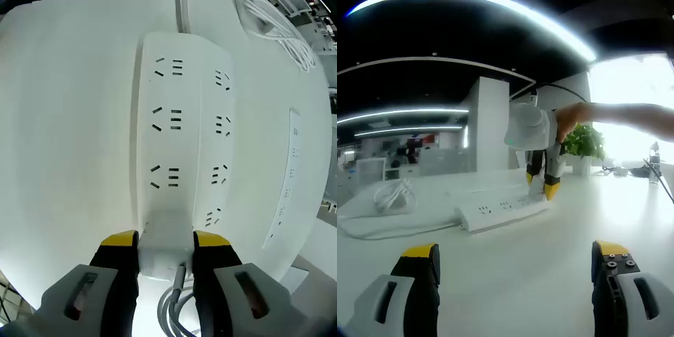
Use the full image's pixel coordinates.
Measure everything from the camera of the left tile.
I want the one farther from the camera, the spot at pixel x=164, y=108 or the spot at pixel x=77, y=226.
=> spot at pixel x=77, y=226
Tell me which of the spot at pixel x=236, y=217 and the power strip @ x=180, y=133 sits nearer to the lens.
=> power strip @ x=180, y=133
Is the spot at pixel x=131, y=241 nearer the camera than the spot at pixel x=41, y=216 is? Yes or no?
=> yes
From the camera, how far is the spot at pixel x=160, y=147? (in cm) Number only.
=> 11.3
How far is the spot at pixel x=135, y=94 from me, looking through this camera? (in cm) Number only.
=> 12.3
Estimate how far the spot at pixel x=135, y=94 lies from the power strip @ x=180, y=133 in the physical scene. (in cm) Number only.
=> 5.9
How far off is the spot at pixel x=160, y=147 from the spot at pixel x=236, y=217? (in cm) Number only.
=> 16.1
